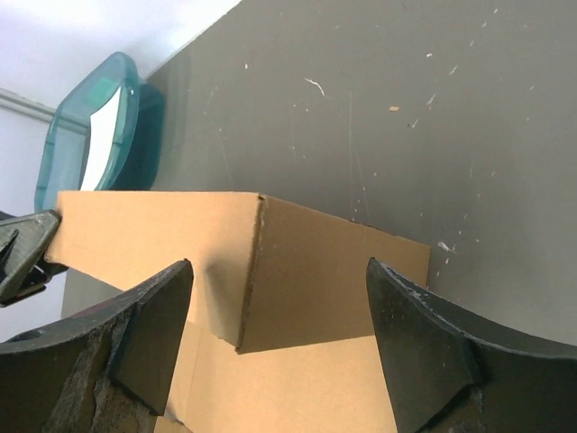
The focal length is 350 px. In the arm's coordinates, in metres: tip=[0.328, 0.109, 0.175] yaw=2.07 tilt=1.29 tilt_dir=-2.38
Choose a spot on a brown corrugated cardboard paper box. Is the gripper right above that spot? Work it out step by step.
Brown corrugated cardboard paper box: at (279, 265)
Spot straight below the gripper: (279, 267)
Offset right in the picture ≈ 0.002 m
Offset up in the picture ≈ 0.000 m
Picture right, in the arm's axes = (cos(yaw), sin(yaw)) = (cos(2.07), sin(2.07)) = (-0.479, 0.878)
Picture up, in the arm's axes = (-sin(yaw), cos(yaw)) = (-0.878, -0.479)
Move = offset right × picture right + offset up × picture up = 0.002 × (-0.479, 0.878) + 0.000 × (-0.878, -0.479) = (-0.001, 0.002) m
Goal = tip + move = (0.328, 0.109) + (-0.001, 0.002) = (0.327, 0.111) m
Distance to move = √((-0.001)² + 0.002²) = 0.002 m
Lined up (within 0.02 m)? 0.002 < 0.02, so yes
